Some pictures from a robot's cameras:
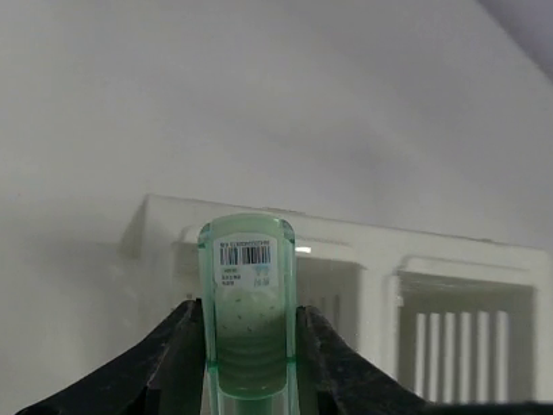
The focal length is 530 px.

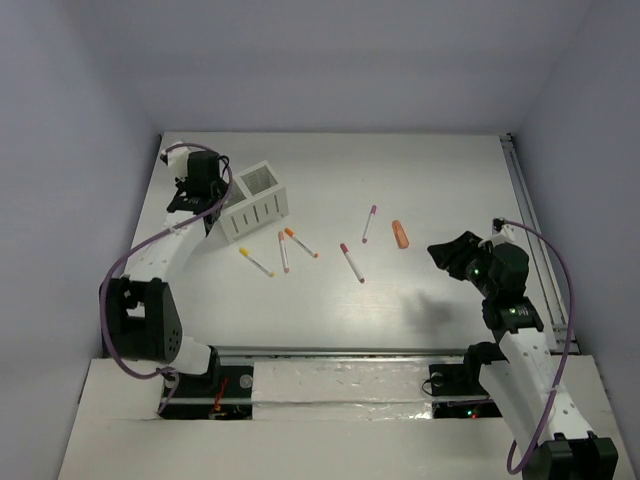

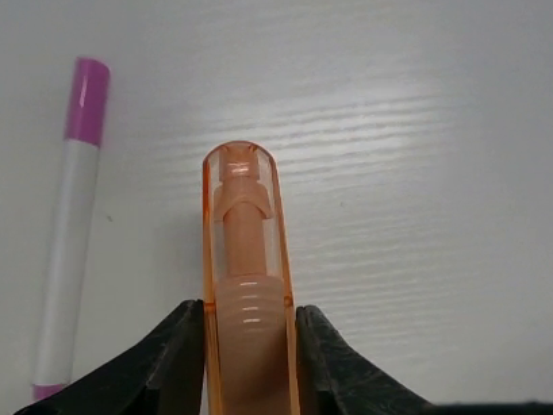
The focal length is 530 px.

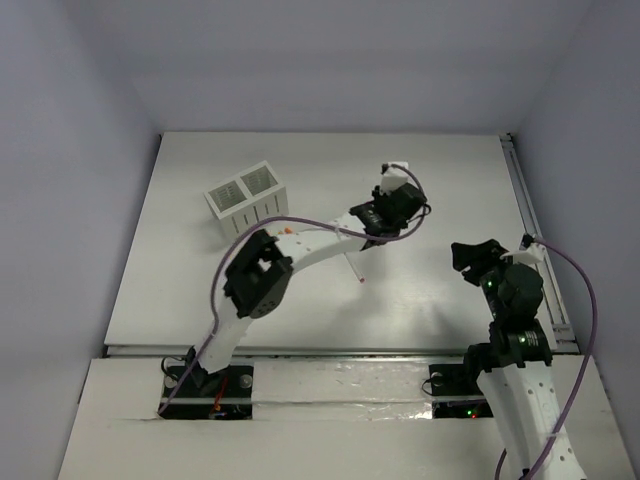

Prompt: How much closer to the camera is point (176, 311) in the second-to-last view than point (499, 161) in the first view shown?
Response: 12in

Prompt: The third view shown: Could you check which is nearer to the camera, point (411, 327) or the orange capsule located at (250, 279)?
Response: the orange capsule located at (250, 279)

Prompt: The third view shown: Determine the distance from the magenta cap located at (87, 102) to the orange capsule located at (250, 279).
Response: 4in

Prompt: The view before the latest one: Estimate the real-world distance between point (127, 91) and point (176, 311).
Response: 4in

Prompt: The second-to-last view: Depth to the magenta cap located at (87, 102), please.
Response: 7in

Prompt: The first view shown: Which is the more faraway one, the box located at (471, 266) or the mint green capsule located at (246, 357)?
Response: the box

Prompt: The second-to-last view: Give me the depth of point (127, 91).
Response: 8in

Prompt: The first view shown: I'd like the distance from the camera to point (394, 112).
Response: 16in

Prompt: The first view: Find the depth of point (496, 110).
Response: 18in

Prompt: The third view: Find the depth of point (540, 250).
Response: 8in

